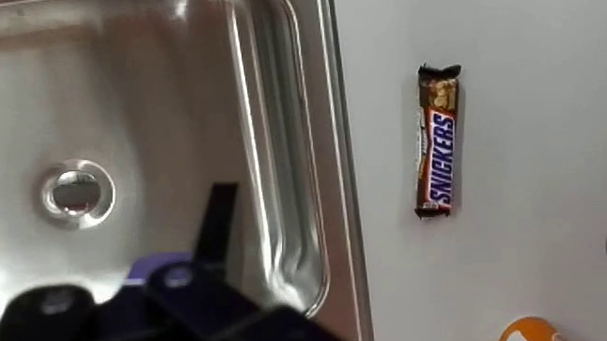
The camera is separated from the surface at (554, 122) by 57.6 centimeters.
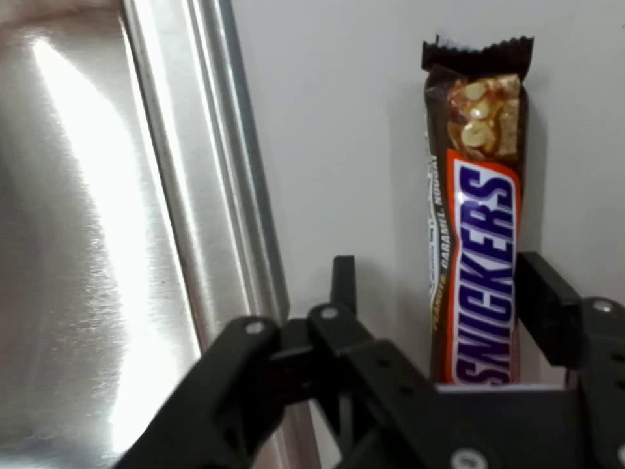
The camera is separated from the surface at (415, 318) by 17.6 centimeters.
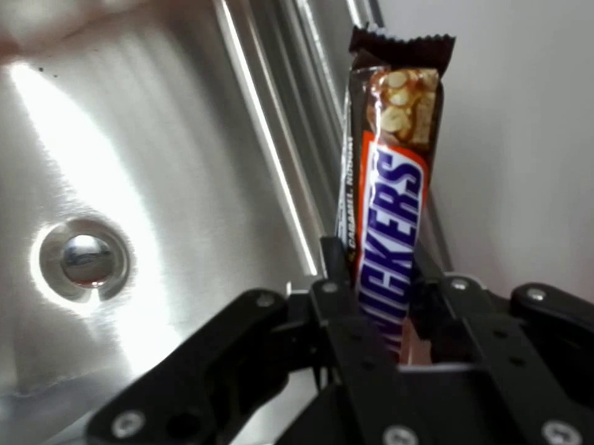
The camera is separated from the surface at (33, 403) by 36.6 centimeters.
